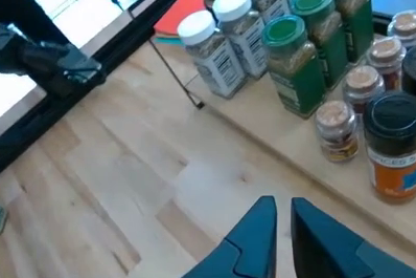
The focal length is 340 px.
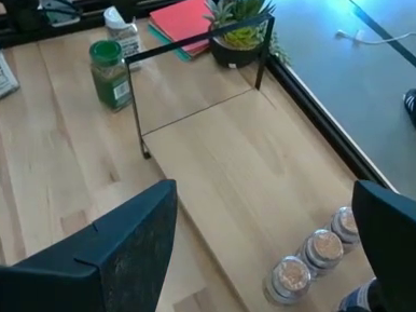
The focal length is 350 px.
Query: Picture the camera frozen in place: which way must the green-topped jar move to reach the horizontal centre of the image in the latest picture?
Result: Right.
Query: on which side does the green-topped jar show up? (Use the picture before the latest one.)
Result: Right.
